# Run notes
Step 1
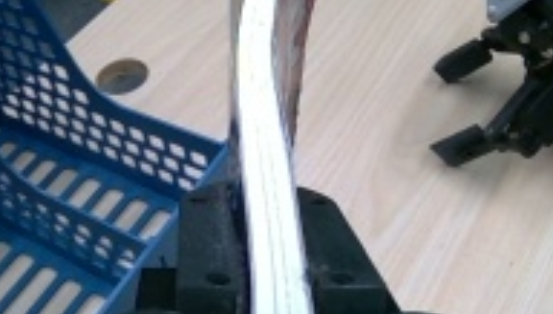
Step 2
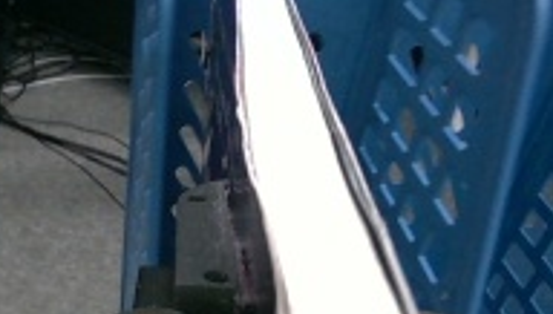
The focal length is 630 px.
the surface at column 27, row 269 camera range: 1223 mm.
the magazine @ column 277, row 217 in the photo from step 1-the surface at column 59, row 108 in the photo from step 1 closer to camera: The magazine @ column 277, row 217 in the photo from step 1.
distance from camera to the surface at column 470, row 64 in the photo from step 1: 529 mm.
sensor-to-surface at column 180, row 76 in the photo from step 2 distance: 225 mm.
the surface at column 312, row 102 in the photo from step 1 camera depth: 539 mm.
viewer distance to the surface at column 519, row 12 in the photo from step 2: 153 mm.
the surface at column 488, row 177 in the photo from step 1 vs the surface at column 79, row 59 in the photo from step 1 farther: The surface at column 79, row 59 in the photo from step 1.
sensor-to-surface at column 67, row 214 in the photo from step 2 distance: 1384 mm.
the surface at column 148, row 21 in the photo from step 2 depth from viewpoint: 169 mm.
